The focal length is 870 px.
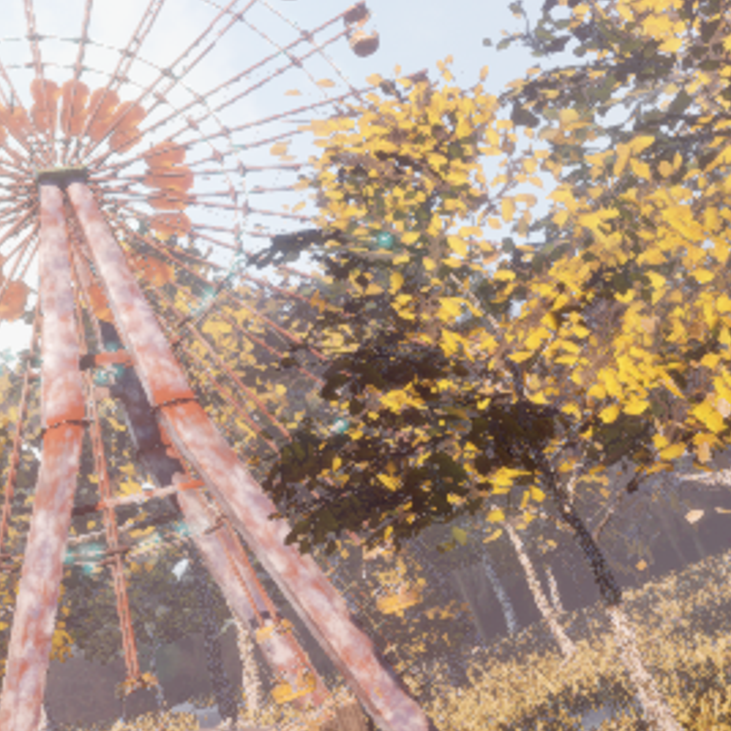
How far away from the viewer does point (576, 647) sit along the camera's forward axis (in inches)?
2587

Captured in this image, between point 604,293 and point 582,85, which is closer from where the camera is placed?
point 604,293

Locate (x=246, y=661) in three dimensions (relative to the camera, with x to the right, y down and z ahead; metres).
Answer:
(-9.71, 22.43, 69.14)

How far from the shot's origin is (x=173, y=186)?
129 ft

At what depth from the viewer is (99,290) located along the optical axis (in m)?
38.0

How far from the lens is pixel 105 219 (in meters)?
36.1

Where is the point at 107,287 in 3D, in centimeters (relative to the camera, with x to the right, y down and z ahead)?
(-1067, -324, 3435)

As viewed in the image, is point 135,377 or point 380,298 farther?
point 135,377

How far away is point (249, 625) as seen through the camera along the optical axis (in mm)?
37434

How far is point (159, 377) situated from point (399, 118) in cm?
1469

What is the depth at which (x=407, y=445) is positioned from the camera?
26.3 m

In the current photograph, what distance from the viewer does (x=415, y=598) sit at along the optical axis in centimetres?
3616

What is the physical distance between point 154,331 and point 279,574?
1041 cm

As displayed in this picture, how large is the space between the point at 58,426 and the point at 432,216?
1586 cm

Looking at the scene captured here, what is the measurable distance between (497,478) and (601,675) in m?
28.1

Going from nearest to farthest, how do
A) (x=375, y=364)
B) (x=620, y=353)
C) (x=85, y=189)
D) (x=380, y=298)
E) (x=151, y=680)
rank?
(x=620, y=353), (x=375, y=364), (x=380, y=298), (x=151, y=680), (x=85, y=189)

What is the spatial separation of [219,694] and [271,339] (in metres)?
26.4

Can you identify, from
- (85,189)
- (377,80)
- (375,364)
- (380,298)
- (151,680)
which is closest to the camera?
(375,364)

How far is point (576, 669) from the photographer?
5367 cm

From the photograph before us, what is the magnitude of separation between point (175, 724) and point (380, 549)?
4852 centimetres

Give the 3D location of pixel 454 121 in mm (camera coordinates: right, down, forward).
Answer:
(2257, -6749, 23983)

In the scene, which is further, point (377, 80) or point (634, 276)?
point (377, 80)

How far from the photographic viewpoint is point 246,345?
2873 inches
